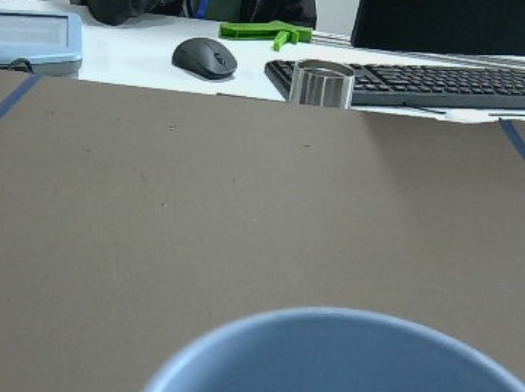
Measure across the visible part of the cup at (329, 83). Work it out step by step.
Real size ~ 5.5 cm
Edge pixels: (292, 79), (353, 87)
Apparent size = sqrt((353 - 292)**2 + (87 - 79)**2) = 62 px
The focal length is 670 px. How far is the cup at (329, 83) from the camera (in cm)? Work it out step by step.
Depth = focal length * real size / apparent size = 670 * 5.5 / 62 = 59.4 cm
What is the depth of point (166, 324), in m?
0.30
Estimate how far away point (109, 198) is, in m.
0.39
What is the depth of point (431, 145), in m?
0.53
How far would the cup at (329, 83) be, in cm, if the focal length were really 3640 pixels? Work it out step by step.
Depth = focal length * real size / apparent size = 3640 * 5.5 / 62 = 322.9 cm
